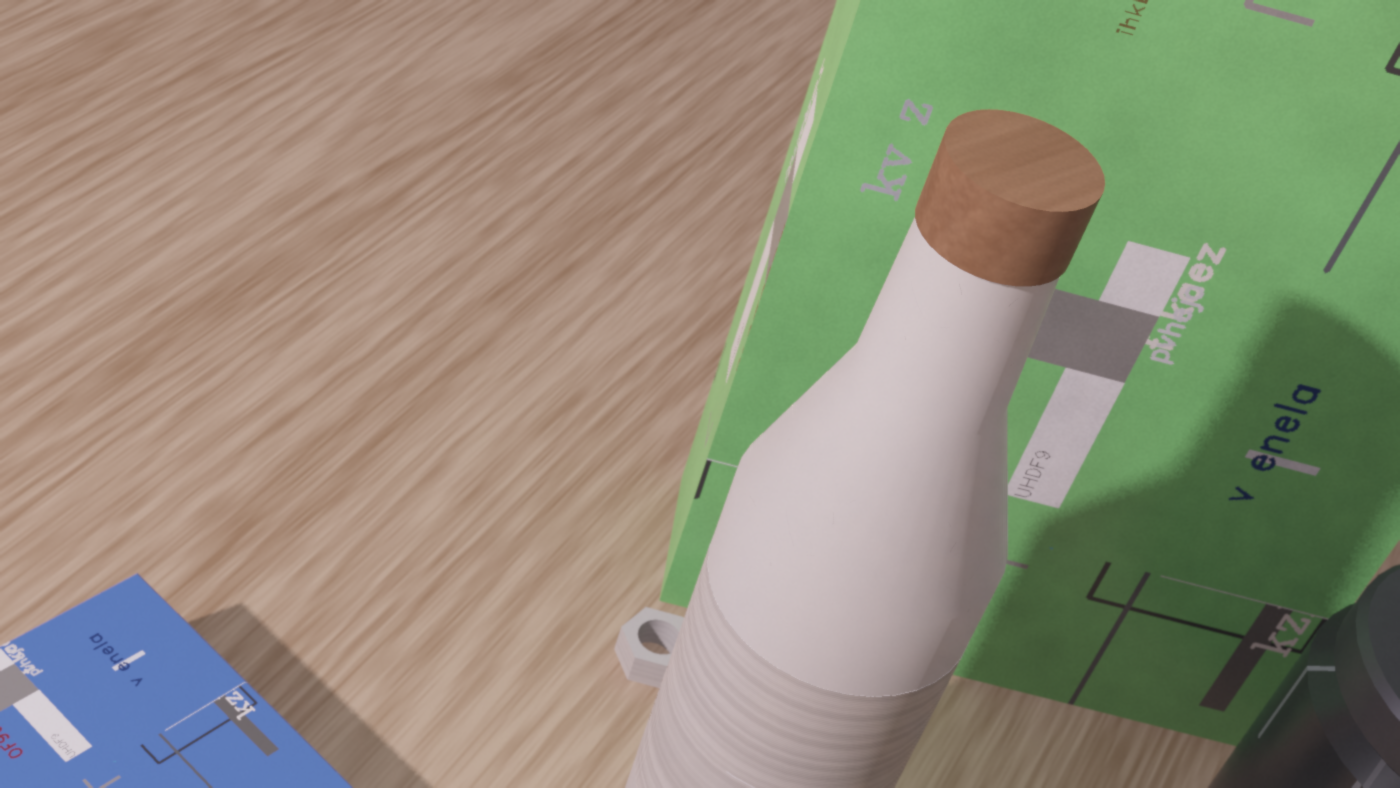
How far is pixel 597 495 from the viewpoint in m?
0.57

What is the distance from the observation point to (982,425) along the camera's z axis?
35.5 cm

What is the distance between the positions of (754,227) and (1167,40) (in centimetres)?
29.7

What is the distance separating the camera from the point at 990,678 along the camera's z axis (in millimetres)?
549

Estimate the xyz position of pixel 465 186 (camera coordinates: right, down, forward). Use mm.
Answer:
(-85, -75, 670)

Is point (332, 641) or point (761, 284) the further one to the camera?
point (332, 641)

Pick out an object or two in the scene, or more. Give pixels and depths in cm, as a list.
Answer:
- nut (644,632): 52.9 cm

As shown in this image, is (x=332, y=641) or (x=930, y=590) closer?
(x=930, y=590)

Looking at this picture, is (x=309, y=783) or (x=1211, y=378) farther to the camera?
(x=1211, y=378)

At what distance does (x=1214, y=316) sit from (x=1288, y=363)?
0.079 feet

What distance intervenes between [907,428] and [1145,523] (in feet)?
0.56

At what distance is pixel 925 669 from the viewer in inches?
15.10

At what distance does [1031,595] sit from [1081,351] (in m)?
0.09

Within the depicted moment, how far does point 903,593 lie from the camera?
14.41 inches

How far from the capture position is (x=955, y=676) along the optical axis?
0.55 m

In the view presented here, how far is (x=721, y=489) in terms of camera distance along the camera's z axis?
0.51m

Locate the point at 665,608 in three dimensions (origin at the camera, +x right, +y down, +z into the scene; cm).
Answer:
(-1.0, 6.3, 54.4)

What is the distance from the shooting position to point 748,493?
38.0 cm
